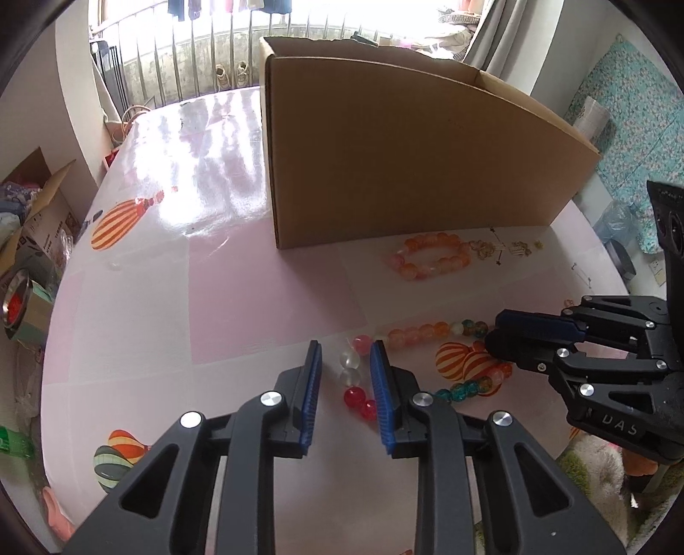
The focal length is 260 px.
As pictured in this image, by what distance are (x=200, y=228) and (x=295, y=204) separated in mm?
88

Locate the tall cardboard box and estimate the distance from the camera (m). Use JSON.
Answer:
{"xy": [406, 149], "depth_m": 0.121}

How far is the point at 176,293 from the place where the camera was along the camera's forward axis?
145 millimetres

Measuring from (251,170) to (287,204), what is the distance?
0.11m

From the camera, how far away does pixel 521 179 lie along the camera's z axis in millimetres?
159

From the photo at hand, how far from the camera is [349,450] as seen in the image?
111 millimetres

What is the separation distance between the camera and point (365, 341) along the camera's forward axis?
0.14 m

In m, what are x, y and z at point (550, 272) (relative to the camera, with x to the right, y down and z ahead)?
(0.201, -0.014, 0.197)

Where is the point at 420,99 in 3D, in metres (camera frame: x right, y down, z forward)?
(0.036, -0.086, 0.095)

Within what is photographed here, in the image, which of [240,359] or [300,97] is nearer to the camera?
[300,97]

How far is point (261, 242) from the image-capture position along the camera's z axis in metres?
0.17

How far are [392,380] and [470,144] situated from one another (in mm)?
133

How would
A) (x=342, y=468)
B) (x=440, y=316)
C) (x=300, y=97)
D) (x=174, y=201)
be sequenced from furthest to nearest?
(x=174, y=201) > (x=440, y=316) > (x=342, y=468) > (x=300, y=97)

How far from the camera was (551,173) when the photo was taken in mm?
157

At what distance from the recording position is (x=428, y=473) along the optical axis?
50mm

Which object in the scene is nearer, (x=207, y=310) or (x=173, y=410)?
(x=173, y=410)

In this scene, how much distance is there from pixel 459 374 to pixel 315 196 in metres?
0.13

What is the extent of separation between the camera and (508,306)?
16.8cm
